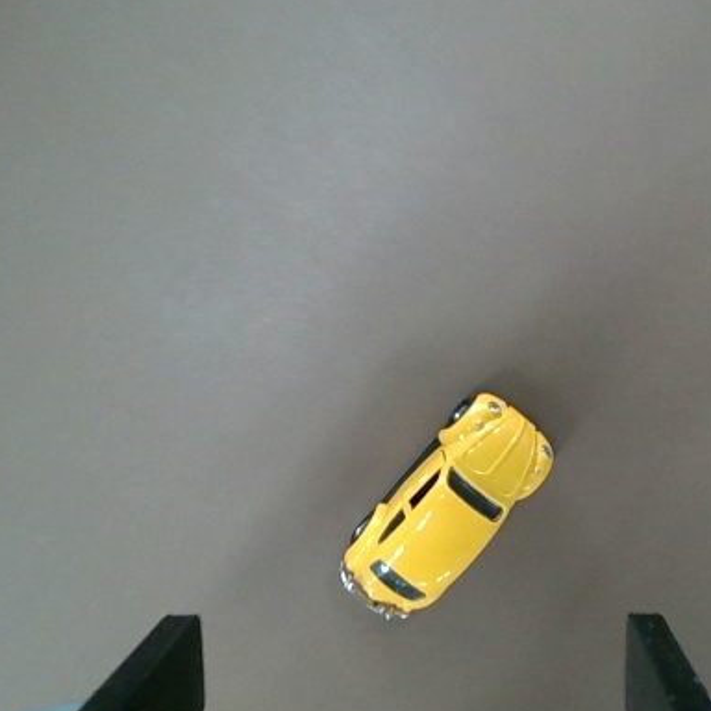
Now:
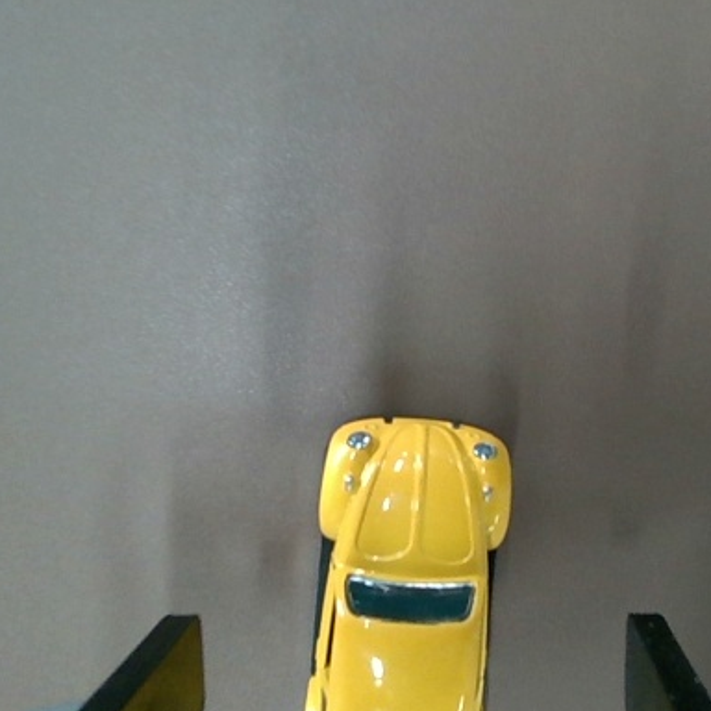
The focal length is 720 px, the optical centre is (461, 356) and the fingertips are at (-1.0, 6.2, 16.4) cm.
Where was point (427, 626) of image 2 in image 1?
[476, 513]
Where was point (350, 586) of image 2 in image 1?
[451, 471]
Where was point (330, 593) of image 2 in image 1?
[432, 468]
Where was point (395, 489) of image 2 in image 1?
[497, 442]
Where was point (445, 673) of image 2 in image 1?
[466, 539]
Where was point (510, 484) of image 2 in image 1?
[547, 473]
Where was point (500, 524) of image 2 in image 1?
[531, 488]
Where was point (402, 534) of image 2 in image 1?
[487, 464]
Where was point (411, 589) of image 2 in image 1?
[476, 492]
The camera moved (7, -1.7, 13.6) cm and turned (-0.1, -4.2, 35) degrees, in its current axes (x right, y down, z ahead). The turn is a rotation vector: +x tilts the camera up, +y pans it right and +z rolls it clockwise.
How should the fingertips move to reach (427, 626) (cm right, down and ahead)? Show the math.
Match in image 1: (476, 513)
Lens distortion: small
Without the rotation = (476, 513) rotated by (0.1, 4.2, -35) degrees = (614, 460)
Parallax in x = 614 - 427 = 187 px
Pixels from centre = 614 - 461 = 153 px
Depth = (focal length · move right - pixels from centre · move ahead) / parallax = (720 · 7 - 153 · 13.6) / 187 = (5040 - 2080.8) / 187 = 2959.2 / 187 = 15.8 cm
Right of the camera = (x - centre x) · depth / focal length = (427 - 461) · 15.8 / 720 = -0.7 cm
Down from the camera = (y - centre y) · depth / focal length = (626 - 356) · 15.8 / 720 = 5.9 cm
From the fingertips = (right, down, depth) - fingertips = (-0.7, 5.9, 15.8) - (-1.0, 6.2, 16.4) = (0.3, -0.3, -0.6) cm
Between the fingers? yes
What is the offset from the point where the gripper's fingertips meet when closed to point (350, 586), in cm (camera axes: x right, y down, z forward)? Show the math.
Match in image 1: (451, 471)
Lens distortion: small
Without the rotation = (451, 471) rotated by (0.1, 4.2, -35) degrees = (568, 440)
Parallax in x = 568 - 350 = 218 px
Pixels from centre = 568 - 461 = 107 px
Depth = (focal length · move right - pixels from centre · move ahead) / parallax = (720 · 7 - 107 · 13.6) / 218 = (5040 - 1455.2) / 218 = 3584.8 / 218 = 16.4 cm
Right of the camera = (x - centre x) · depth / focal length = (350 - 461) · 16.4 / 720 = -2.5 cm
Down from the camera = (y - centre y) · depth / focal length = (586 - 356) · 16.4 / 720 = 5.2 cm
From the fingertips = (right, down, depth) - fingertips = (-2.5, 5.2, 16.4) - (-1.0, 6.2, 16.4) = (-1.5, -1.0, 0.0) cm
Between the fingers? yes
